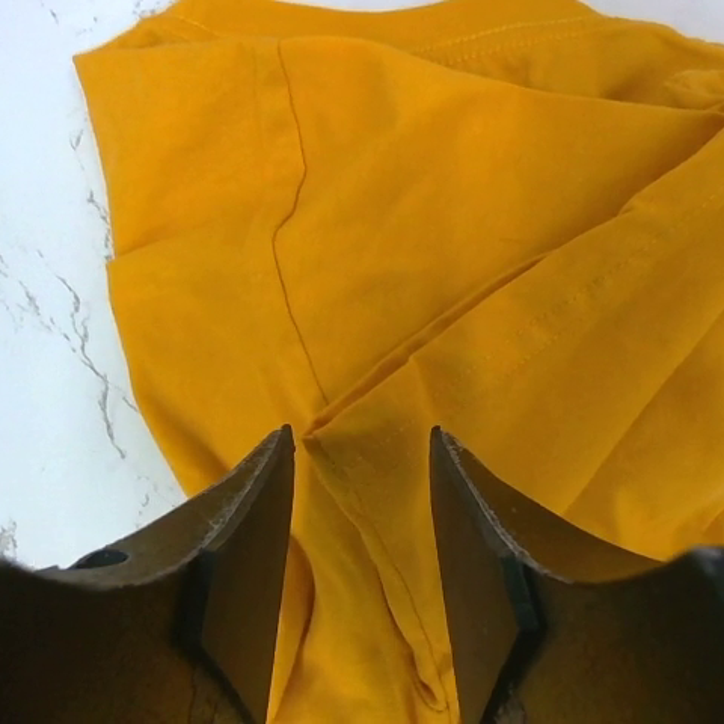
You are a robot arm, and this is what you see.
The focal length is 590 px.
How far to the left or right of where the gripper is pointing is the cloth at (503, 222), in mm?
For the cloth at (503, 222): 44 mm right.
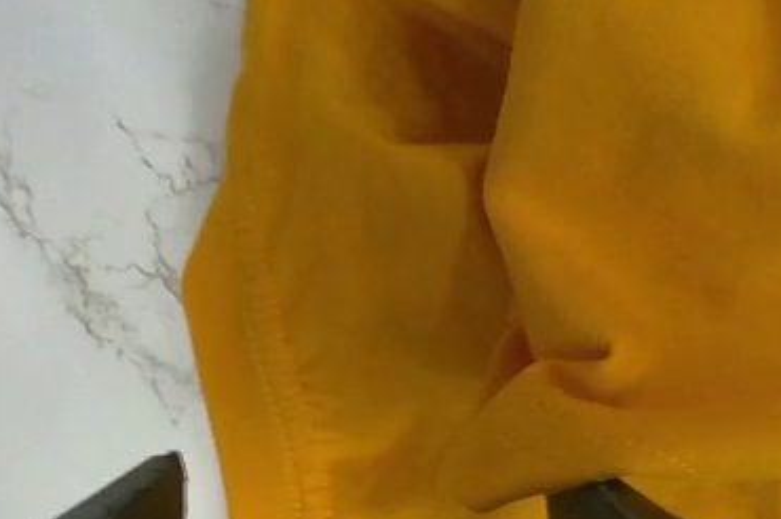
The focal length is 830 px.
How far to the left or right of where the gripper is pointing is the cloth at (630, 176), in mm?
For the cloth at (630, 176): 42 mm right.
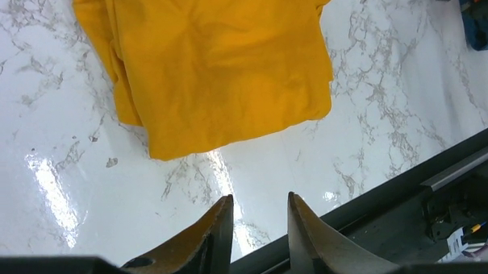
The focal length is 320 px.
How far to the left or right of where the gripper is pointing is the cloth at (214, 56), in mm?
For the cloth at (214, 56): 40 mm left.
